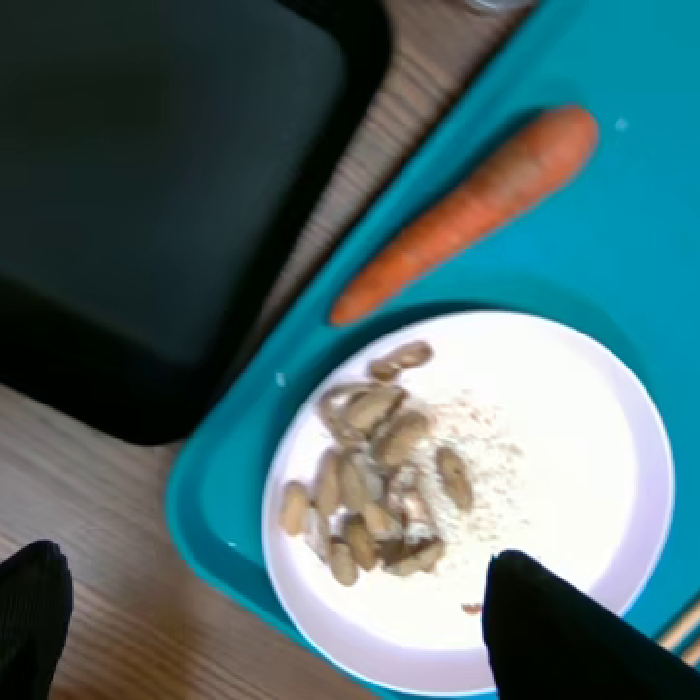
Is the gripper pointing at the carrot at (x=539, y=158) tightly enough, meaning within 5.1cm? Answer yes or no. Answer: no
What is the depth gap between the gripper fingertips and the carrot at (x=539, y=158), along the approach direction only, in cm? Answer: roughly 18.0cm
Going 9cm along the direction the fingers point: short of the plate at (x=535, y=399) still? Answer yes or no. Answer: yes
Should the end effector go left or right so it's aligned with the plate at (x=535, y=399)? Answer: right
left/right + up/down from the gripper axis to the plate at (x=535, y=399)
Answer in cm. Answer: 11.6cm to the right, 7.2cm down
